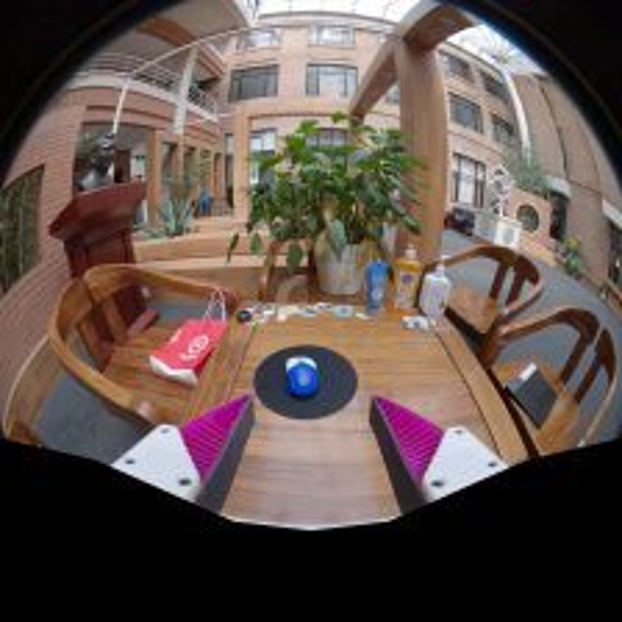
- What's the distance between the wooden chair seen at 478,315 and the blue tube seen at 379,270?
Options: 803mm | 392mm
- 803mm
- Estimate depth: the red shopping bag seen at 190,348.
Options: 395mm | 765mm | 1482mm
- 765mm
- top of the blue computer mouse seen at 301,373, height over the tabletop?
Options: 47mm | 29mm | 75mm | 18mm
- 47mm
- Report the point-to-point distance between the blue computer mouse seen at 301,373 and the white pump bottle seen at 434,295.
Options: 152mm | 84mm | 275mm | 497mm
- 497mm
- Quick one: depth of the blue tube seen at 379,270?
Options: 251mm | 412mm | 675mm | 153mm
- 675mm
